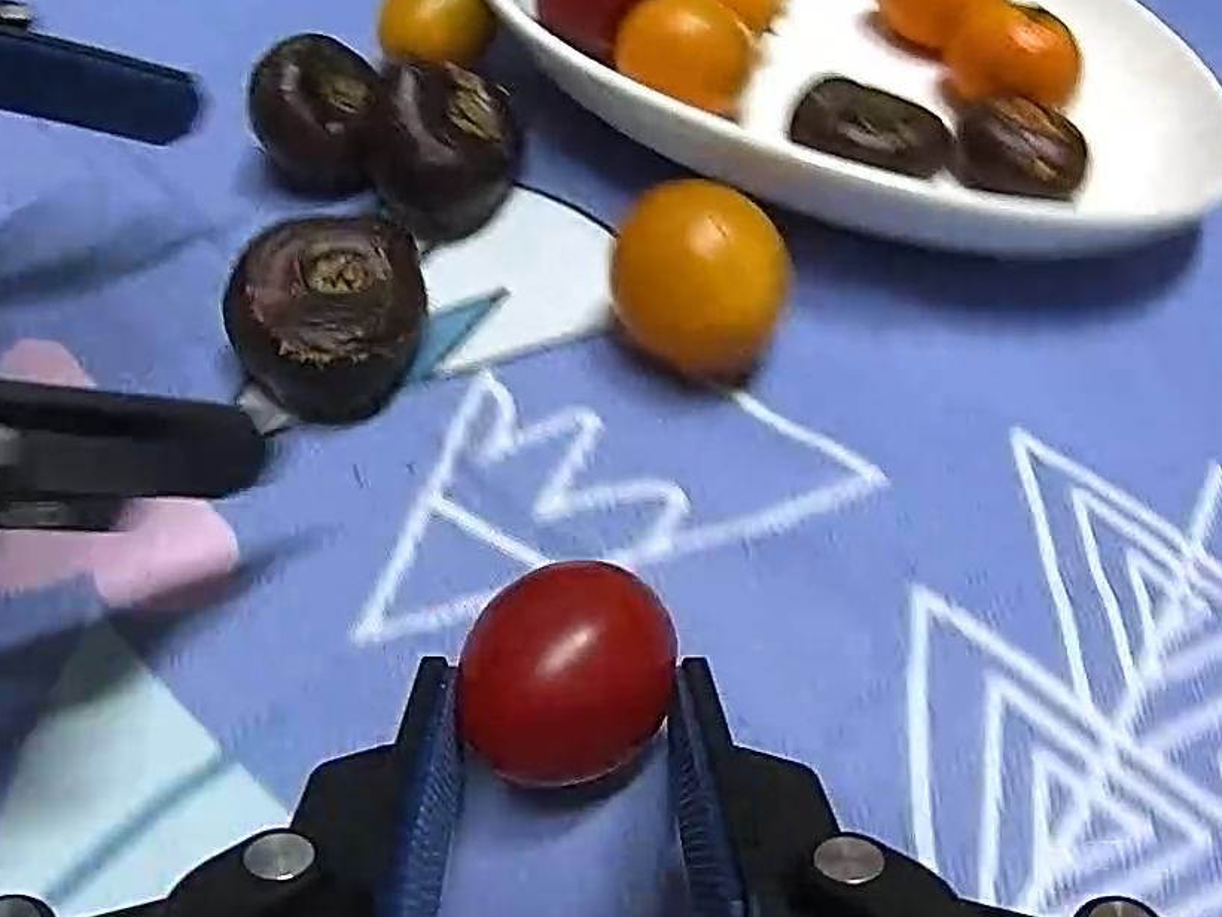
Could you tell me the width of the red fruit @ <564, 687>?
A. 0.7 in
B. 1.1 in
B
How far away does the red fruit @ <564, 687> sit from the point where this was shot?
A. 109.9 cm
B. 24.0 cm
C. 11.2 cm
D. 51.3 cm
C
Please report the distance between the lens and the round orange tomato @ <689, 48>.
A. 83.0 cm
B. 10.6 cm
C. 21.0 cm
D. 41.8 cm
C
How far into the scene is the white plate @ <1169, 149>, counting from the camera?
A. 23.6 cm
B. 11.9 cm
A
